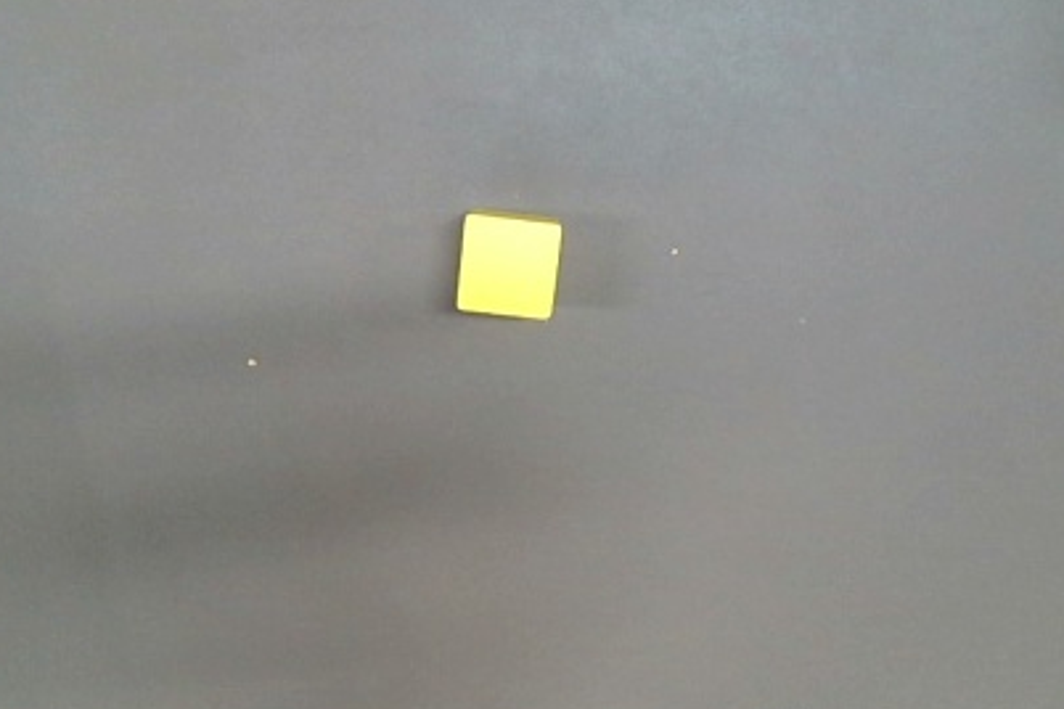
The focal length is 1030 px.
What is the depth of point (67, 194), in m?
0.564
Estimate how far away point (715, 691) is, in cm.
62.1
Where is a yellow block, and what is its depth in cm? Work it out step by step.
Position in the image: (506, 276)
Edge pixels: (504, 316), (515, 216)
Apparent size = sqrt((515 - 504)^2 + (316 - 216)^2) = 101 px
True size ≈ 5.1 cm
Distance from the camera = focal length * true size / apparent size = 1030 * 5.1 / 101 = 52.0 cm
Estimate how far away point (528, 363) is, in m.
0.580
